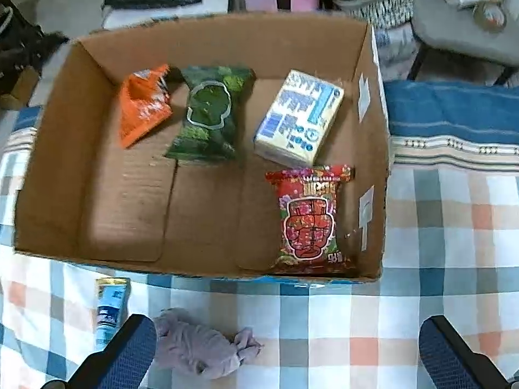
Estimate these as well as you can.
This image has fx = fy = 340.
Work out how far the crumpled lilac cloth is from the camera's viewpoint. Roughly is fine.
Estimated at 29 centimetres.
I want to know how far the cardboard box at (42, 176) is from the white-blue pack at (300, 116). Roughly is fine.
Estimated: 27 centimetres.
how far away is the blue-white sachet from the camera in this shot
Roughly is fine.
32 centimetres from the camera.
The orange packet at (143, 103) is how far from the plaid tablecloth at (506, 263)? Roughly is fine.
Around 45 centimetres.
